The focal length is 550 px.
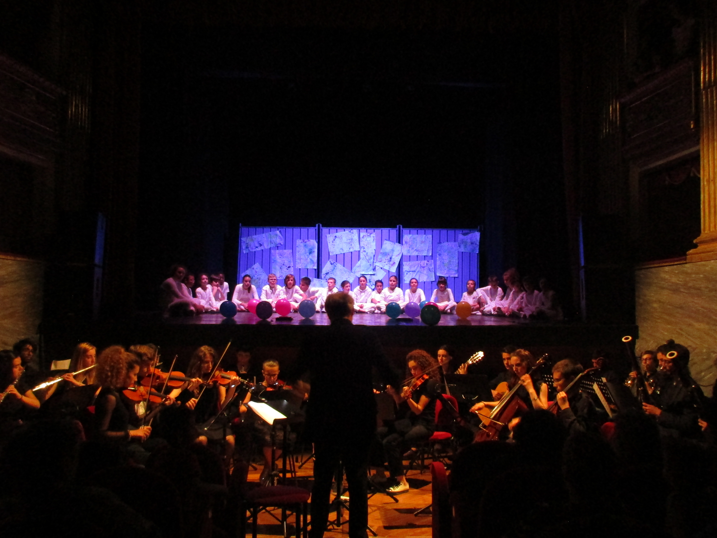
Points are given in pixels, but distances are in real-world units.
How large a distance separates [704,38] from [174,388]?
25.0ft

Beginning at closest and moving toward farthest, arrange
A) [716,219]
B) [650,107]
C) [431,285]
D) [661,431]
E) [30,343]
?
[661,431], [30,343], [716,219], [650,107], [431,285]

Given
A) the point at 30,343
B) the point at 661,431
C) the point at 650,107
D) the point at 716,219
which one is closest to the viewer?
the point at 661,431

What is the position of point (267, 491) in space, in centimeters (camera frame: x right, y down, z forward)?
(-51, 127, 310)

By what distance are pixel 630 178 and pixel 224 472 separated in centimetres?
797

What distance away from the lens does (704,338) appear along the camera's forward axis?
6674mm

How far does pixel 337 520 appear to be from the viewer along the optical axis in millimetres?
4176

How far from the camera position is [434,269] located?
13.2 meters

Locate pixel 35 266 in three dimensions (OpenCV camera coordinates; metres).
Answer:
(-4.45, -0.03, 7.66)

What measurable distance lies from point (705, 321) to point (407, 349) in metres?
3.73

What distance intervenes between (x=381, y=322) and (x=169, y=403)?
4.12 m

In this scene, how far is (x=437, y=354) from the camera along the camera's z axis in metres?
6.80

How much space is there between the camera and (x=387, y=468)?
5331 millimetres

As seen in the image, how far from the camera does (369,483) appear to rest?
5.08m

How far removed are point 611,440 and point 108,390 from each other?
363 cm

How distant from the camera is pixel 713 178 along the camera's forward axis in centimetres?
671

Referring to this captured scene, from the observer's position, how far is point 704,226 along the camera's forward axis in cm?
682

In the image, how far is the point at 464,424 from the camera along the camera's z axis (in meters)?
5.01

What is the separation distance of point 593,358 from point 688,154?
3705mm

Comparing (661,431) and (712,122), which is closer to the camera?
(661,431)

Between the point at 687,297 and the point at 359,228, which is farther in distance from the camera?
the point at 359,228

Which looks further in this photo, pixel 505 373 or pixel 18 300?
pixel 18 300

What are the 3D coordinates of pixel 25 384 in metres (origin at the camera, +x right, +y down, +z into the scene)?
(-3.19, 1.11, 5.29)
